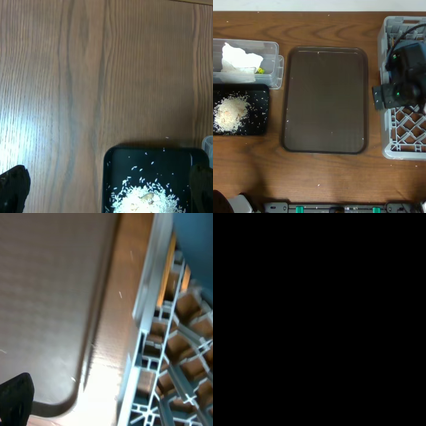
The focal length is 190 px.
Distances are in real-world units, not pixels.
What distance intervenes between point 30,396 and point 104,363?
7.10 inches

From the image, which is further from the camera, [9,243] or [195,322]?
[9,243]

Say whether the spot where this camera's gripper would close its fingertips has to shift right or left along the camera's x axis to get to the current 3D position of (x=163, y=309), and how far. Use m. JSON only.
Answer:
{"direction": "right", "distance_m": 0.063}

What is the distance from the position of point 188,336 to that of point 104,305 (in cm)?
11.9

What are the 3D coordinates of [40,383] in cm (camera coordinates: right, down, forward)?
(-9.6, 9.4, 29.0)

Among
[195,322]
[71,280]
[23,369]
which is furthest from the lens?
[23,369]

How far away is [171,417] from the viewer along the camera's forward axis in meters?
0.246

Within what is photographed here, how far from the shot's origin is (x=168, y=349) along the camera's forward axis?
0.830 feet

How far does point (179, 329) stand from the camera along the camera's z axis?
0.246 m

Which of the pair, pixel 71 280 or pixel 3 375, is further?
pixel 3 375

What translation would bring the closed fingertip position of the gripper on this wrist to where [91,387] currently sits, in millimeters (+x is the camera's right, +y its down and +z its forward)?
(-29, 64, 186)

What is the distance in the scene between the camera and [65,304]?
270mm

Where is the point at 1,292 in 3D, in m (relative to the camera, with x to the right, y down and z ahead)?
(-0.145, -0.038, 0.280)

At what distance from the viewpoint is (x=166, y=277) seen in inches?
8.84

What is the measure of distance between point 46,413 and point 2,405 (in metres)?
0.246

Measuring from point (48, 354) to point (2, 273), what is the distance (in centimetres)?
12.8

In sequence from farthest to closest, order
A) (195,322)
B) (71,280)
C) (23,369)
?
(23,369) > (71,280) > (195,322)

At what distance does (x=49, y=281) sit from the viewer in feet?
0.882

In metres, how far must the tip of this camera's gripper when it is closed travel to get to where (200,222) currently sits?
0.136

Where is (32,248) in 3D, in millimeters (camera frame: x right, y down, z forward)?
(-98, -96, 266)

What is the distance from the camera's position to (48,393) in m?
0.291

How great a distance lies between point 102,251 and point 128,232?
42 mm

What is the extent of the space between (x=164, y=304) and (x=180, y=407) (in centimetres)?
14.7

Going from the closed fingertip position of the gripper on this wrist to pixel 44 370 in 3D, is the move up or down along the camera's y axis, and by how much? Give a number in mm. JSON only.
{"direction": "down", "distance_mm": 40}

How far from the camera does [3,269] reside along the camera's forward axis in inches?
10.84

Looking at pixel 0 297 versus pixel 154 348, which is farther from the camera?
pixel 0 297

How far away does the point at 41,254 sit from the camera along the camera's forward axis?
0.265 metres
